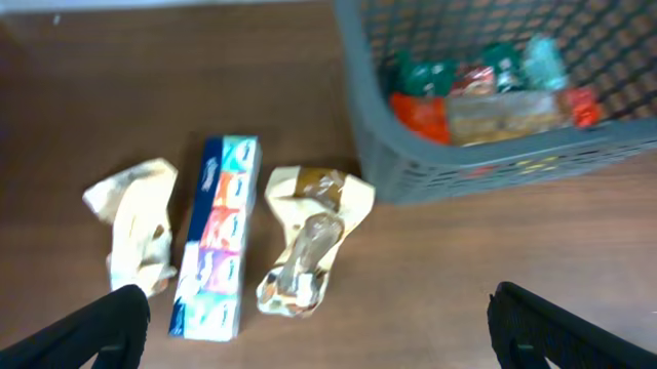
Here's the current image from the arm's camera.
### If the camera panned left, would the tissue multipack's distance from the centre of the view grow?
no

### Suppose a fan blew on the tissue multipack from the side that faces away from the centre of the picture. Which way would it get pushed, right or left?
right

### In a sideways sweep starting at the far left edge of the camera view, does the gripper line up with the cream packet at 126,199 after or before its current spot?
before

